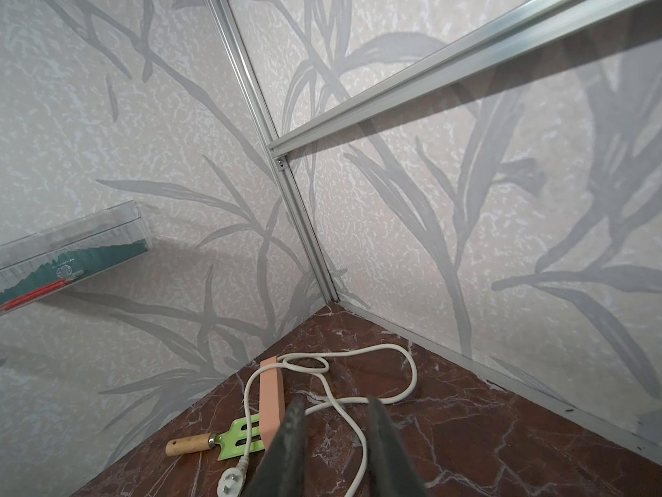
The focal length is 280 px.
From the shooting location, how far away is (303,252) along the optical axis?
73.8 centimetres

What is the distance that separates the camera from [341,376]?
505mm

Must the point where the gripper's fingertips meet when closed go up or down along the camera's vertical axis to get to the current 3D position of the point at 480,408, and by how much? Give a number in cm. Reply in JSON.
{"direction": "down", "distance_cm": 14.7}

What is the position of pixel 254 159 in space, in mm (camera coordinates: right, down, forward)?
(-177, -192, 653)

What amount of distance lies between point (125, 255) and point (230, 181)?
0.836ft

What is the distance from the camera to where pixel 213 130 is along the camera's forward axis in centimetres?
60.2

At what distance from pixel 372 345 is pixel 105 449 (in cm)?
56.1

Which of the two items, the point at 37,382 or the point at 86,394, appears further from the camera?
the point at 86,394

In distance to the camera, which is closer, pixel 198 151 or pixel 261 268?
pixel 198 151

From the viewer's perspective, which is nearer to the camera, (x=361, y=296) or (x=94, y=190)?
(x=94, y=190)

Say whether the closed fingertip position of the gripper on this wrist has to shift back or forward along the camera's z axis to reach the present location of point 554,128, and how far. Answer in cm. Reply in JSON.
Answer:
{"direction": "forward", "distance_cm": 15.5}

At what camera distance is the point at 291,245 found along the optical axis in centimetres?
72.1

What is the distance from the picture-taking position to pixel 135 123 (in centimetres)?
53.1

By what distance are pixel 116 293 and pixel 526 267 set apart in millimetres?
681

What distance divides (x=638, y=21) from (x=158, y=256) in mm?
697

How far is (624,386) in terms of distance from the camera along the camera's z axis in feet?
0.961

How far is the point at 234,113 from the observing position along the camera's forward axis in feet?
2.035

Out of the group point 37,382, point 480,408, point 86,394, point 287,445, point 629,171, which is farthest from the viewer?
point 86,394

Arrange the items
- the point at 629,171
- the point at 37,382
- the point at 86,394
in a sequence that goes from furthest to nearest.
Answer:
1. the point at 86,394
2. the point at 37,382
3. the point at 629,171

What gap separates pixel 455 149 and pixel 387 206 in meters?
0.151

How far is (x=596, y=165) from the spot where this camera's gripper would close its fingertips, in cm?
29.5

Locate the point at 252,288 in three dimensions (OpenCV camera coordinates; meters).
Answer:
(-0.190, 0.091, 0.679)

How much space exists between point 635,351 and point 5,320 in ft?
2.836

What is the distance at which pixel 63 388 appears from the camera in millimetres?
512

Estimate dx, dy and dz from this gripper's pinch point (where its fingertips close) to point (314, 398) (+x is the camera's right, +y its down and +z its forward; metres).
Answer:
(-0.030, 0.192, 0.390)

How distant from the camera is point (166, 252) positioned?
0.578 metres

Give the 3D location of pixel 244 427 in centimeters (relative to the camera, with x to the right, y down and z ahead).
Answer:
(-14.8, 28.7, 48.0)
